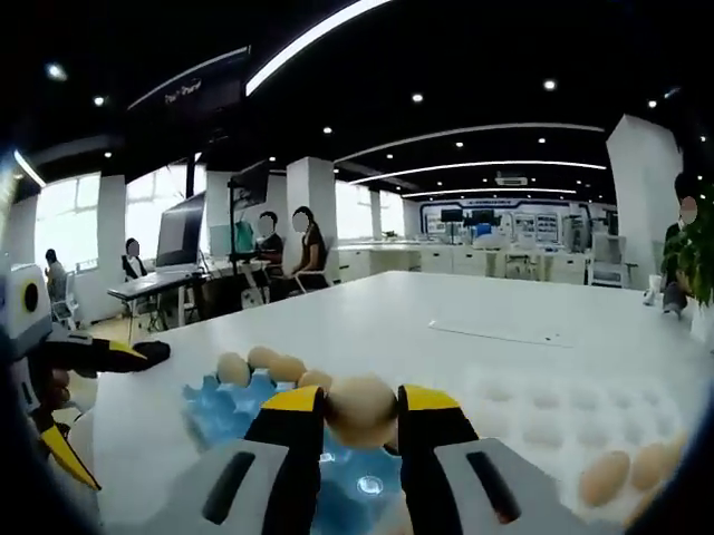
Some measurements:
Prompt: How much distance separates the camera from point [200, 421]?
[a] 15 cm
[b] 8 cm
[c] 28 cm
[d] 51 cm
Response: a

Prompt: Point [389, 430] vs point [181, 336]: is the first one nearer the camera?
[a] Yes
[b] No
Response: a

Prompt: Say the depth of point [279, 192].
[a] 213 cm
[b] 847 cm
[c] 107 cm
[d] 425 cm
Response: d

